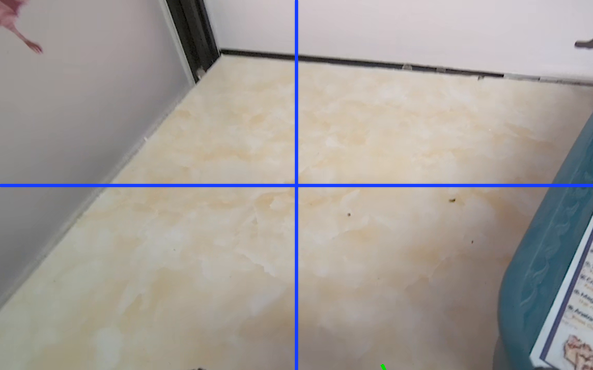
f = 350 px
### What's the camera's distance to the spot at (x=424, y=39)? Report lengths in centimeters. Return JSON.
{"answer_cm": 41.0}

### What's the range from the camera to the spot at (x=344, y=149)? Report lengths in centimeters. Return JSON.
{"answer_cm": 31.2}

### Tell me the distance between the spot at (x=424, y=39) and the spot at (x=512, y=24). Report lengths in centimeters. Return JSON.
{"answer_cm": 10.1}

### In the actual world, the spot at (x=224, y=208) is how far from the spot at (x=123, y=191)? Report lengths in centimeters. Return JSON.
{"answer_cm": 8.7}

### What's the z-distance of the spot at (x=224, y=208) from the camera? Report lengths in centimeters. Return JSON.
{"answer_cm": 28.1}

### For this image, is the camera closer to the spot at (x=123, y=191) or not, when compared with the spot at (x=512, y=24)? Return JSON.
{"answer": true}

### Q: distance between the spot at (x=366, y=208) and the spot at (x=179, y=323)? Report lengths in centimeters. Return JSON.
{"answer_cm": 14.0}

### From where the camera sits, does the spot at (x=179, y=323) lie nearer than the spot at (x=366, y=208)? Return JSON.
{"answer": true}

